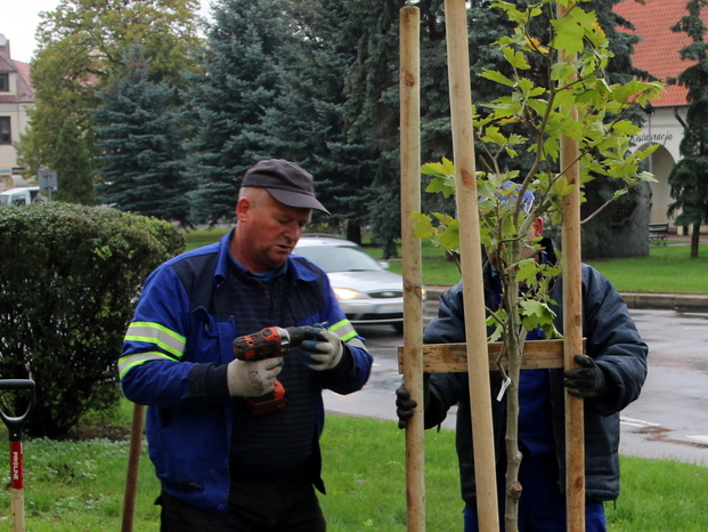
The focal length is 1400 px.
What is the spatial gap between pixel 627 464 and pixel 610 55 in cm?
630

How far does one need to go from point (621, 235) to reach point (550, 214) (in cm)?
3488

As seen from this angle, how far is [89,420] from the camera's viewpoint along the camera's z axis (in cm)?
1196

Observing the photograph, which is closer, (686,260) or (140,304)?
(140,304)

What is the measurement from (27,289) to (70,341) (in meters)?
0.49

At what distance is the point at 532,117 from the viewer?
397 cm

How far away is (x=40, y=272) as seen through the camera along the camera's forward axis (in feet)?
35.8

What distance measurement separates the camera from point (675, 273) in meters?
32.2

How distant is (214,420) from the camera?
4.10m

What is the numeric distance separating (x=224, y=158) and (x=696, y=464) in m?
37.2

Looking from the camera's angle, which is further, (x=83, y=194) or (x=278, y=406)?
(x=83, y=194)

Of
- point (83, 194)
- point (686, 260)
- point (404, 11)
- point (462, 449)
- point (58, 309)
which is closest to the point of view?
point (404, 11)

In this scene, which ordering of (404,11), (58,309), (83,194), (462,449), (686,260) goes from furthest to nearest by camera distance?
(83,194), (686,260), (58,309), (462,449), (404,11)

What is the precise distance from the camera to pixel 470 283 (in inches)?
143

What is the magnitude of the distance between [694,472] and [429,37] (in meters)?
26.1

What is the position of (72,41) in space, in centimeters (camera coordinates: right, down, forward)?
(-1210, -967, 6489)

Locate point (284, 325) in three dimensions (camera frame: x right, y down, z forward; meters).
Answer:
(-0.21, 0.18, 4.30)

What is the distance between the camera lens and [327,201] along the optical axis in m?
42.1

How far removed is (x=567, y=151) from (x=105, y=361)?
7.83m

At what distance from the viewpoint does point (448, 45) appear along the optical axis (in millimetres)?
3709

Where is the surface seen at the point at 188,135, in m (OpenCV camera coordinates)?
(-5.98, -4.75, 53.87)

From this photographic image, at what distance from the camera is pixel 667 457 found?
1080 cm

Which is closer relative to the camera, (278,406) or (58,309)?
(278,406)
